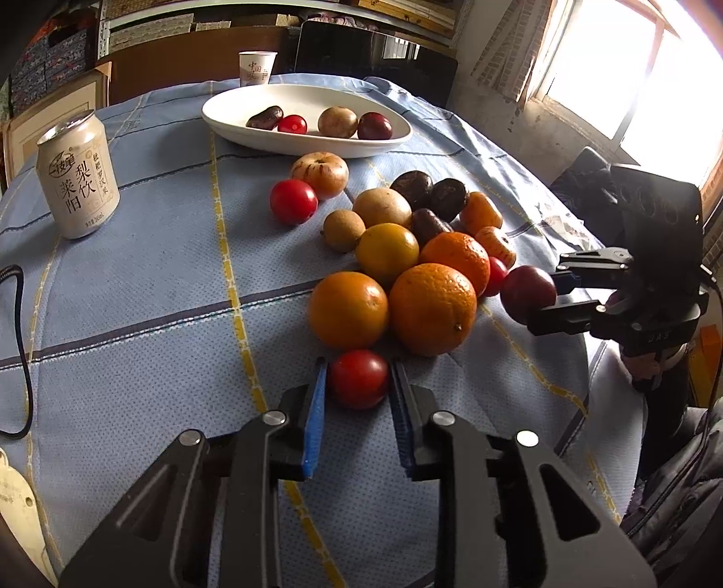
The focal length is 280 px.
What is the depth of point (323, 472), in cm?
9.7
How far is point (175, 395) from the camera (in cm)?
10.2
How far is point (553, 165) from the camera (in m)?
1.06
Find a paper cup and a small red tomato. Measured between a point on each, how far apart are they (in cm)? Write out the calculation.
Paper cup: at (256, 68), depth ≈ 34.4 cm
Small red tomato: at (359, 379), depth ≈ 10.5 cm
Offset in the image plane ≈ 47.6 cm
Depth offset = 34.4 - 10.5 = 23.9 cm
Distance = √(offset in the image plane² + depth offset²) = √(47.6² + 23.9²) = 53.3 cm
